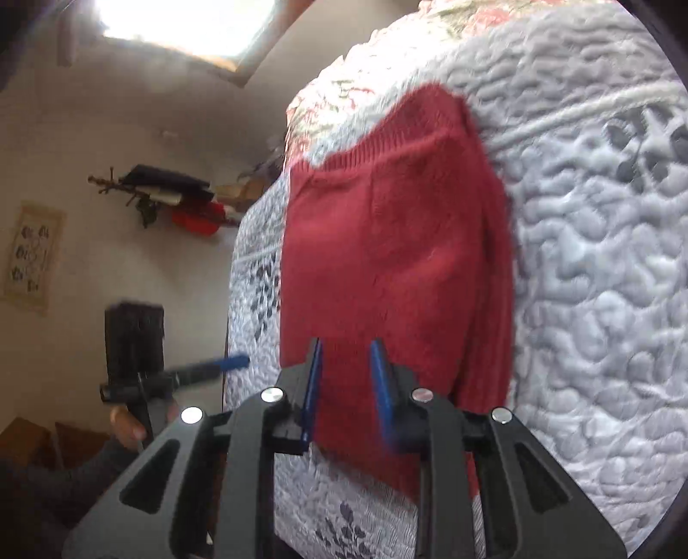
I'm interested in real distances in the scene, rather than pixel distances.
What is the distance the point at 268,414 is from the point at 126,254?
89.15 inches

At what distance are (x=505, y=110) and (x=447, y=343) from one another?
0.512 ft

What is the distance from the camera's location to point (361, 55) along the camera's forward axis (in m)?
0.74

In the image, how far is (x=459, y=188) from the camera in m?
0.14

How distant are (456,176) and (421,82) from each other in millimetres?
124

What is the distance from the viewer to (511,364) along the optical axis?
11.8cm

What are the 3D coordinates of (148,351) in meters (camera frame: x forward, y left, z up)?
(0.208, 0.202, -0.071)

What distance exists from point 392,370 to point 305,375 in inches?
1.32

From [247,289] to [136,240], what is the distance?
1.87 meters

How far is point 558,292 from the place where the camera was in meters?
0.11

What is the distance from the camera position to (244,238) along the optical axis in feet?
1.88

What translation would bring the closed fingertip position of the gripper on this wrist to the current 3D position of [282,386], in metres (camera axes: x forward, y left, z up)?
(-0.039, 0.024, -0.002)

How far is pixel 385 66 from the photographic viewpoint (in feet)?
2.11

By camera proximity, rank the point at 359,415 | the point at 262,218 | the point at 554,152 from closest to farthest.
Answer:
the point at 554,152, the point at 359,415, the point at 262,218

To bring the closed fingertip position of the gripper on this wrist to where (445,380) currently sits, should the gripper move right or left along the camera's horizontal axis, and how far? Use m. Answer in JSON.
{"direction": "right", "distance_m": 0.053}

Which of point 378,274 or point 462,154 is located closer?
point 462,154

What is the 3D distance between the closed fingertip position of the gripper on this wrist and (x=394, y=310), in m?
0.04

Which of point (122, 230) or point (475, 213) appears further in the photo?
point (122, 230)

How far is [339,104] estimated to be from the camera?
802mm

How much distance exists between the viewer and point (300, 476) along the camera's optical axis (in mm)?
269

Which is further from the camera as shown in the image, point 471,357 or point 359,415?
point 359,415

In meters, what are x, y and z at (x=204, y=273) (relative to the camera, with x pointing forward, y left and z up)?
(2.043, 1.221, 0.073)

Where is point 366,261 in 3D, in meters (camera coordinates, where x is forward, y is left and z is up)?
(0.180, -0.014, 0.014)

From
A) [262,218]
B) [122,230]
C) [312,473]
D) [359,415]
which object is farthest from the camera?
[122,230]

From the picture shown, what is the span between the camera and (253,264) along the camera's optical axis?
1.661 feet

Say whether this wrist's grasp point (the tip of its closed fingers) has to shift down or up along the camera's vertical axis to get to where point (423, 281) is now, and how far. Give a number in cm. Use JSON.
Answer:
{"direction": "up", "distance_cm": 3.7}

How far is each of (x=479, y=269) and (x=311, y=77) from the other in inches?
75.81
